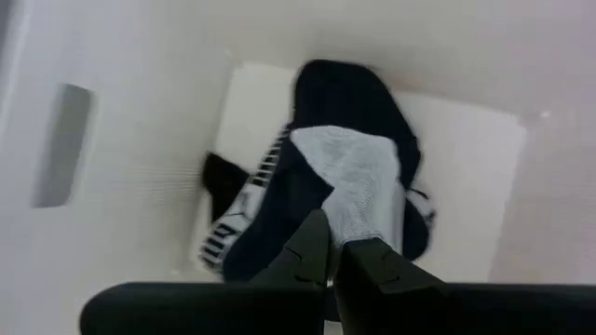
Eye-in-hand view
**What distance separates pixel (525, 150) from the camera? No need to be exact.**
The depth is 30 centimetres.

**I'm wondering how far pixel (525, 150) is from pixel (111, 181). No need to be exact.**
38 centimetres

**What's the depth of pixel (276, 265) in this frame? No need to be exact.**
Its depth is about 6 centimetres.

**Quick one: depth of pixel (257, 270)? No need to be exact.**
I'd say 26 centimetres.

**what is distance of pixel (111, 181) to the camera
No need to be exact.**
That's 23 centimetres.

**Please report the distance between the lens and pixel (299, 214). No need to be exact.**
It's about 25 centimetres away.

**So how far away from us is pixel (105, 199) in this picture? No need to be exact.**
Approximately 23 centimetres.

**How far off is pixel (299, 214) from pixel (257, 270)? No need to be exact.**
Approximately 6 centimetres.

